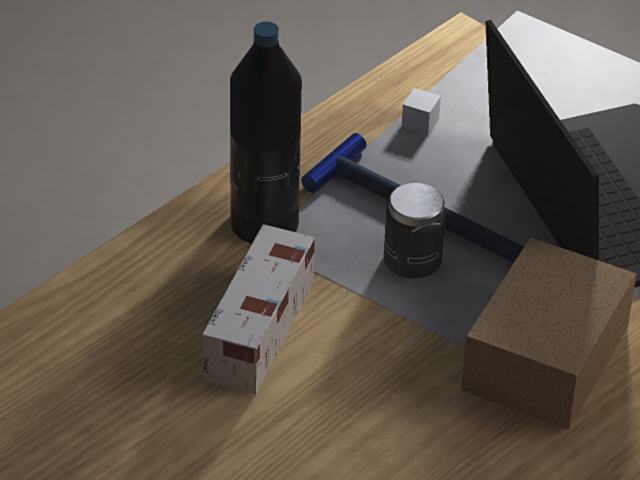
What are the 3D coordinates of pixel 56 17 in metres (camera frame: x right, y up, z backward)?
(-0.520, 0.439, -4.443)

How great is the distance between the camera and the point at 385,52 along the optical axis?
4.384 meters

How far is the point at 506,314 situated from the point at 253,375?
0.307m

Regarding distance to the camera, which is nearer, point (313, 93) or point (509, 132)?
point (509, 132)

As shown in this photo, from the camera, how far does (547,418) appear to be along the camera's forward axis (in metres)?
2.647

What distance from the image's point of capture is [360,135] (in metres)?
2.993

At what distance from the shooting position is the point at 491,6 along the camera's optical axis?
4503mm

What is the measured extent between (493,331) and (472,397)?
0.097m

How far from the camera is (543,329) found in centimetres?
263.6

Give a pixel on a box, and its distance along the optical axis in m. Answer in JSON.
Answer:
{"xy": [258, 309], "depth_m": 2.671}

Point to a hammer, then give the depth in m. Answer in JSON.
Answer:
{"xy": [386, 187], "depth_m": 2.921}

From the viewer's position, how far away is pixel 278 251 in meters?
2.747

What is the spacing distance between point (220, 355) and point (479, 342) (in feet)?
1.000

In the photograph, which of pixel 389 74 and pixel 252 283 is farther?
pixel 389 74

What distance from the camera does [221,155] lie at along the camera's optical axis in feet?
13.597

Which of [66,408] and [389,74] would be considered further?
[389,74]

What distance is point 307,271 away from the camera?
2775mm

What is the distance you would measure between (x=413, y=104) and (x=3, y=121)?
54.34 inches

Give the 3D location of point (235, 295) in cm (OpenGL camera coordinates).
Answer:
(-10.1, -6.6, -268.8)
